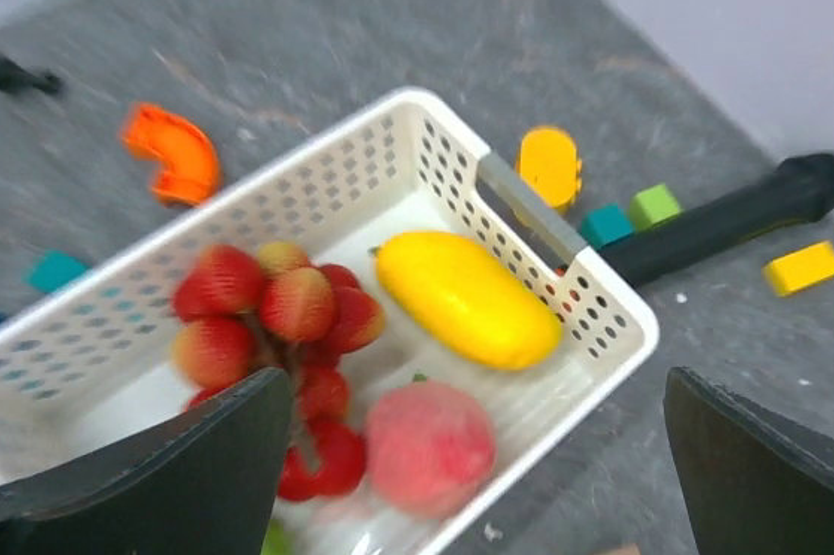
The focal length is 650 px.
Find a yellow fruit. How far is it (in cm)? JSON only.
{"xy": [457, 290], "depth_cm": 37.2}
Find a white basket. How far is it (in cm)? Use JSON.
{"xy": [61, 382], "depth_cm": 34.6}
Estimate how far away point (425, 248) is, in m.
0.38
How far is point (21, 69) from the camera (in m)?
0.43
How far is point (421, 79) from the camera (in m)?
0.49
